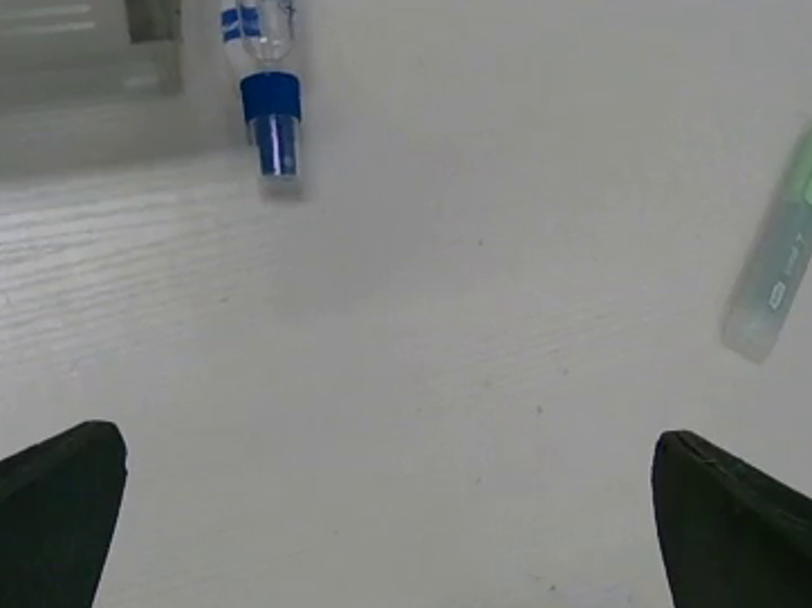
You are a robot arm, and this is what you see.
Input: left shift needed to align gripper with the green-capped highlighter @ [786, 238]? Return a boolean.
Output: false
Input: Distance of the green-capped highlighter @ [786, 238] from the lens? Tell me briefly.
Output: I'd say 0.401 meters.
